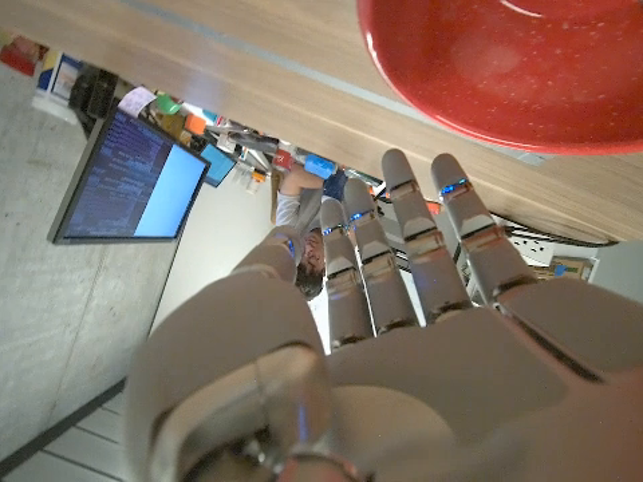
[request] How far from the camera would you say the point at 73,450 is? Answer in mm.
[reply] Approx. 1514mm
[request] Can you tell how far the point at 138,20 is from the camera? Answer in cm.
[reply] Approx. 35.0cm
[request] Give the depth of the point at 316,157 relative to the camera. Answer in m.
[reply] Approx. 0.875m
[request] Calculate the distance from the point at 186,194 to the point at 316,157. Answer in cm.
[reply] Approx. 70.3cm
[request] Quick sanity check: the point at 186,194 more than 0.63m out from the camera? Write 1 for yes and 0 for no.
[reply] 1
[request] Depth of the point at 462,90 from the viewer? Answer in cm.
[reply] Approx. 19.1cm
